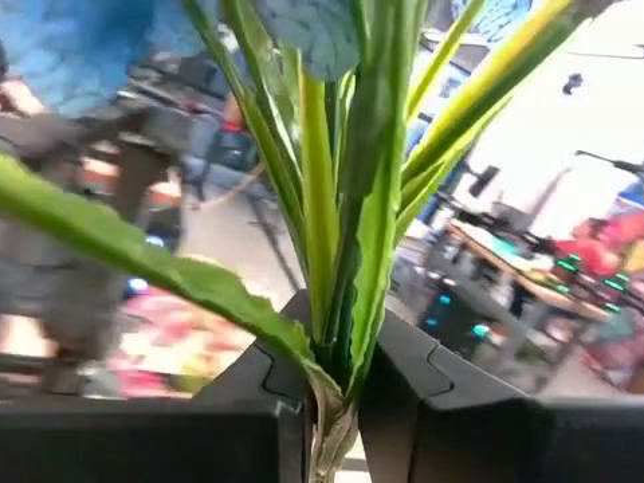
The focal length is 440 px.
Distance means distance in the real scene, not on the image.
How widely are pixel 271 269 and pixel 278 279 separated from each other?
139 mm

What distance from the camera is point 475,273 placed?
3640 millimetres

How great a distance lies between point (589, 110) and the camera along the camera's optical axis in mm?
4009

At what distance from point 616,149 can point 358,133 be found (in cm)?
468.6

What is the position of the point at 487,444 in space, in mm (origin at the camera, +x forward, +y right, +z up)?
(44, 16, -20)

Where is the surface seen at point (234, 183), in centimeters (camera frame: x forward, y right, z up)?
(447.8, -91.4, 60.5)

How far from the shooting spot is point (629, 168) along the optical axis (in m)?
3.843

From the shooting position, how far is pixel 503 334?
317.3 cm

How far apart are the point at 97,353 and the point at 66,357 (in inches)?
1.68

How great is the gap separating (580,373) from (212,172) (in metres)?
3.985

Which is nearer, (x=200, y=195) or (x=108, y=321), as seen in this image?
(x=108, y=321)

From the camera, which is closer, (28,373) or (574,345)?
(28,373)

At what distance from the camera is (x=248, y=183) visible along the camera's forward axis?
4.553m

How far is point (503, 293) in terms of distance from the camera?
332.5 centimetres

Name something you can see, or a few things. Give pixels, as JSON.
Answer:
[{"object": "blue blossom", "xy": [85, 39]}]

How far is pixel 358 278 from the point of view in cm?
8.2

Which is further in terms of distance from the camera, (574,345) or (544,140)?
(544,140)

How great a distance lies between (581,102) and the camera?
4050 mm
